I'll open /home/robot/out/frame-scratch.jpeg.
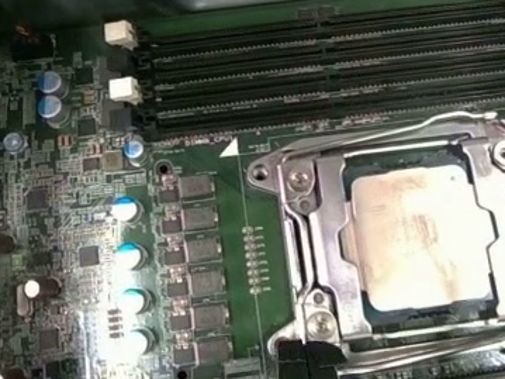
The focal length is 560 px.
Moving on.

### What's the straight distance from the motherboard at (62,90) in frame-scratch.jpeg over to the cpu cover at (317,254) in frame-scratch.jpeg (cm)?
10.2 centimetres

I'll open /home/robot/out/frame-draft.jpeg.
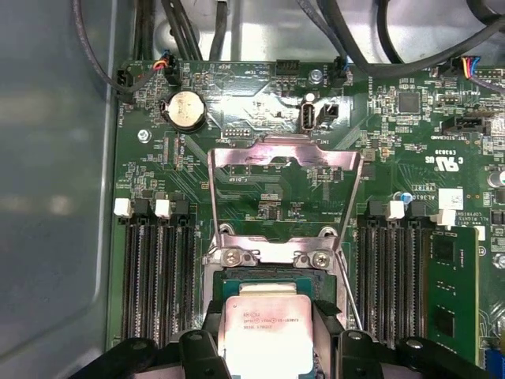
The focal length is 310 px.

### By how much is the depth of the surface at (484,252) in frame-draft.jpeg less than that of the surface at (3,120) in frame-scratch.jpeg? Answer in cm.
2.8 centimetres

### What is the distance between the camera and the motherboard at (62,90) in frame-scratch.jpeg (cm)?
19.2 centimetres

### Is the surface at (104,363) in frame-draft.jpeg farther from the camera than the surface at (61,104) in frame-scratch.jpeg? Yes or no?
no

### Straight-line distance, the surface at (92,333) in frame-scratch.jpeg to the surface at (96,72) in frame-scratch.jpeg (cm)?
8.8 centimetres

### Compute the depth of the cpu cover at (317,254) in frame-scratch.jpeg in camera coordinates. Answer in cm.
17.8 centimetres

